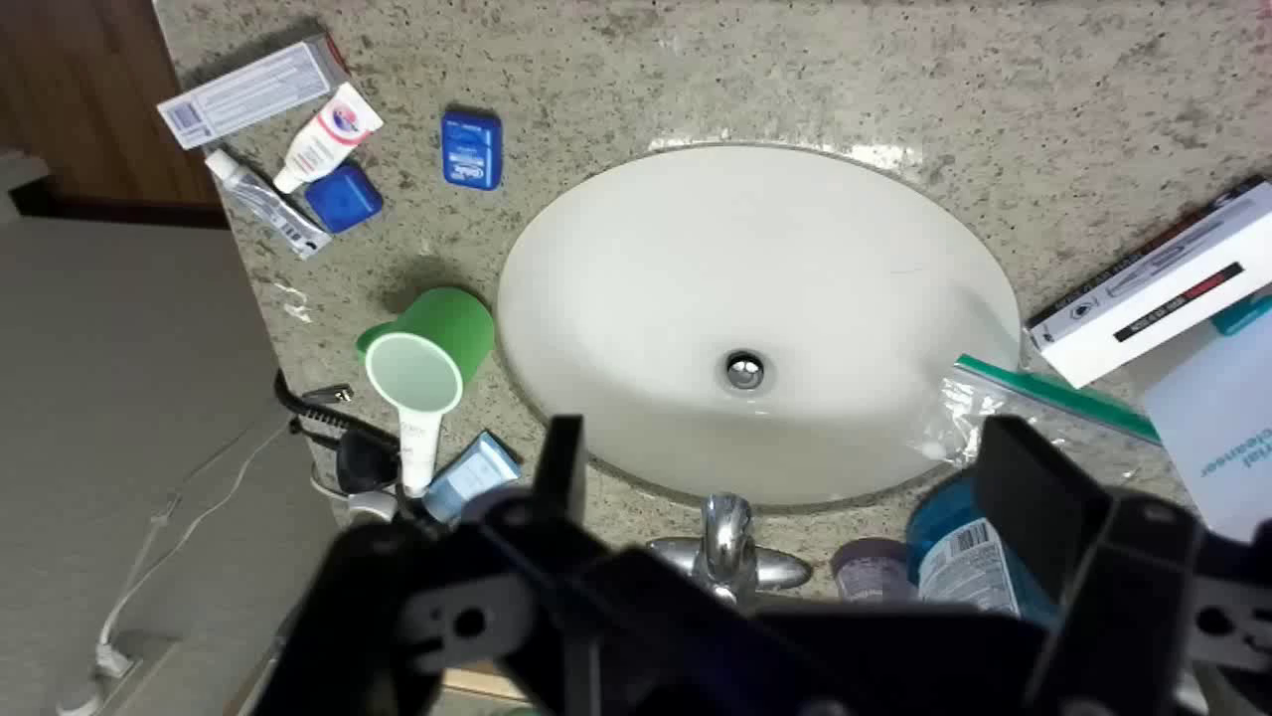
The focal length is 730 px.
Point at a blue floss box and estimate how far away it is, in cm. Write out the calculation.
Position in the image: (470, 130)
Opposite edges: (471, 112), (471, 187)
Span in the image = 187 - 112 = 75 px
Physical span ~ 5.2 cm
Distance = focal length * physical span / span in the image = 730 * 5.2 / 75 = 50.6 cm
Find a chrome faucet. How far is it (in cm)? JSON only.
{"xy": [735, 568], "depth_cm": 61.9}
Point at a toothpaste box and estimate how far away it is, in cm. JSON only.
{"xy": [289, 78], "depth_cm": 49.9}
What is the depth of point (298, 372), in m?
0.69
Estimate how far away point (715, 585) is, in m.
0.63
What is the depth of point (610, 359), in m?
0.63
